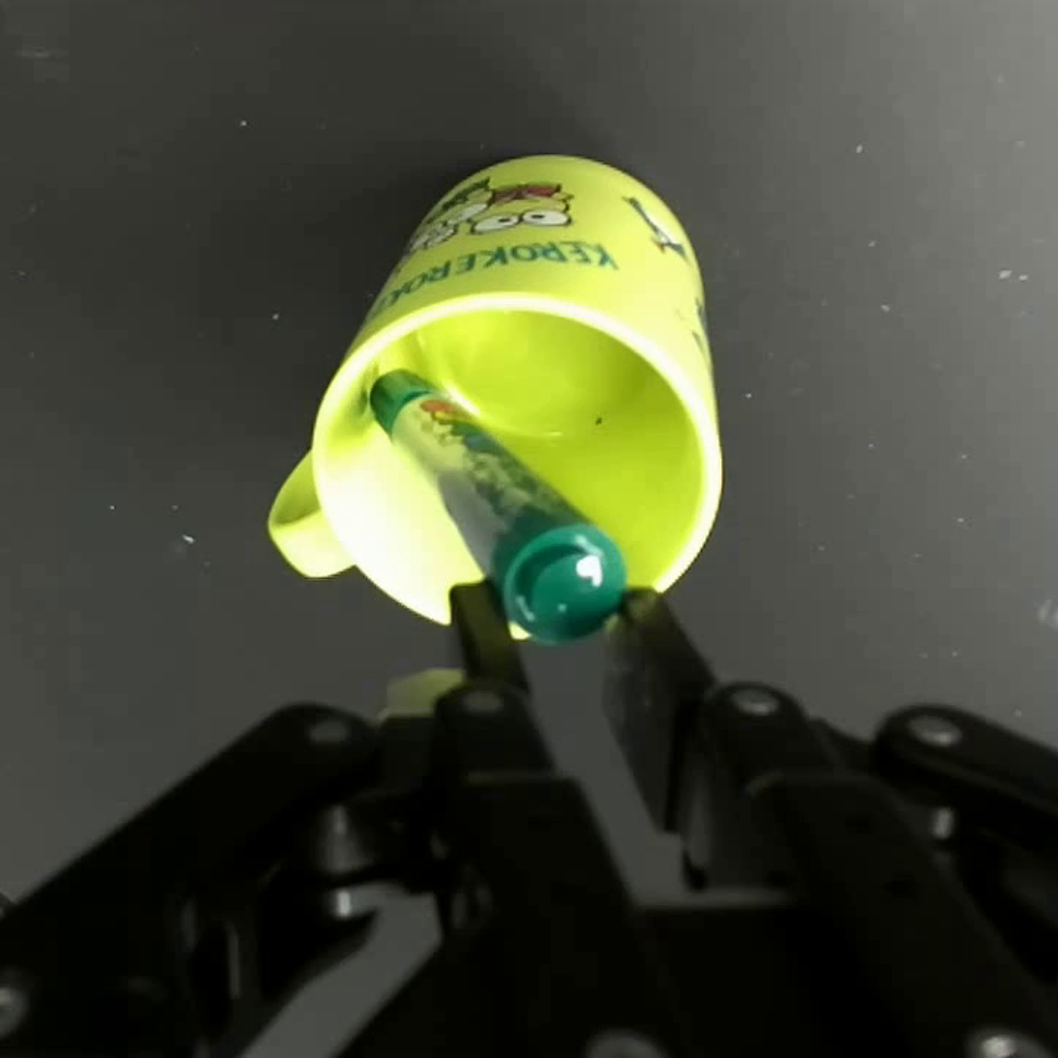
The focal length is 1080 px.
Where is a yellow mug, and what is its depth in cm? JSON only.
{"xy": [581, 354], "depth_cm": 29.2}
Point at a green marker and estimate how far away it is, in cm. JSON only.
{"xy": [548, 556], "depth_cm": 16.2}
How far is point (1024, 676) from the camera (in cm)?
34.5
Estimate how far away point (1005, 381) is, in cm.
29.1
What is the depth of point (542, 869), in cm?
9.1
